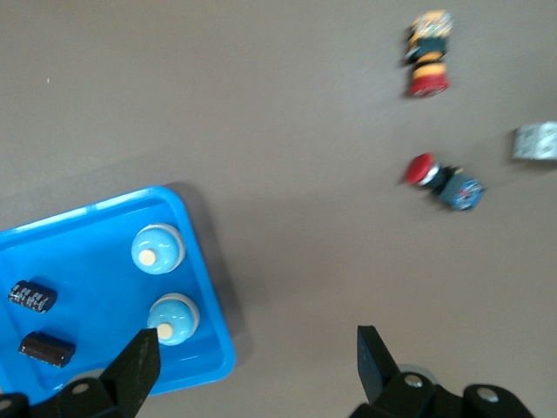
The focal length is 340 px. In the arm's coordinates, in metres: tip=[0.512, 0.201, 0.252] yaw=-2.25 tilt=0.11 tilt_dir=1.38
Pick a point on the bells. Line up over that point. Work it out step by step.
Bells: at (157, 246)
Going straight down, the gripper lands at: (289, 223)
Offset right in the picture ≈ -0.154 m
Offset up in the picture ≈ -0.021 m
Picture right, in the arm's axes = (cos(yaw), sin(yaw)) = (cos(-2.25), sin(-2.25)) = (-0.628, -0.778)
Picture up, in the arm's axes = (-sin(yaw), cos(yaw)) = (0.778, -0.628)
Move = offset right * picture right + offset up * picture up = -0.154 * (-0.628, -0.778) + (-0.021) * (0.778, -0.628) = (0.080, 0.133) m
Target = tip + move = (0.512, 0.201) + (0.080, 0.133) = (0.592, 0.334) m
Distance to move = sqrt(0.080^2 + 0.133^2) = 0.155 m
Lined up to begin with (within 0.02 m)? 0.155 >= 0.02, so no
